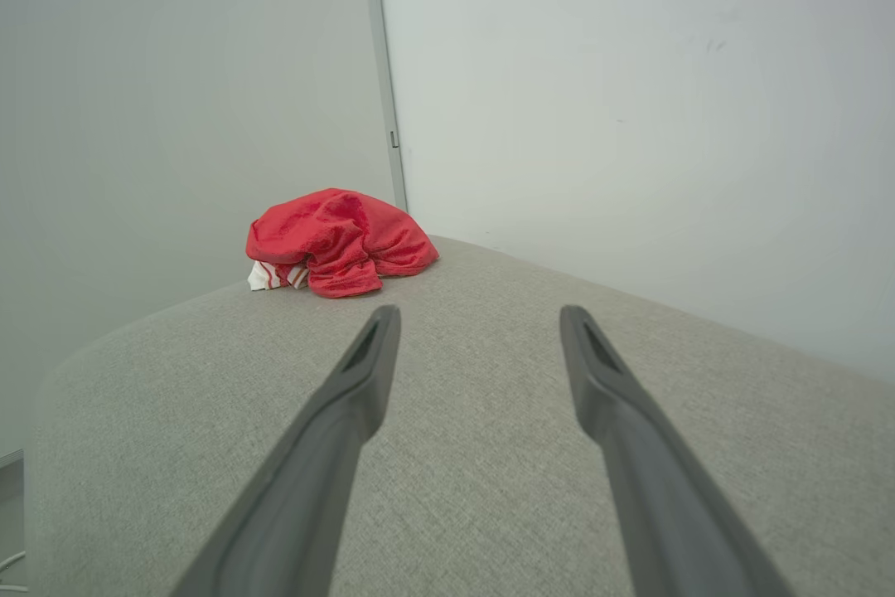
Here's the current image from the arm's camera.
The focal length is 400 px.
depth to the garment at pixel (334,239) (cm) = 43.1
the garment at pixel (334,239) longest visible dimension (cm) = 20.2
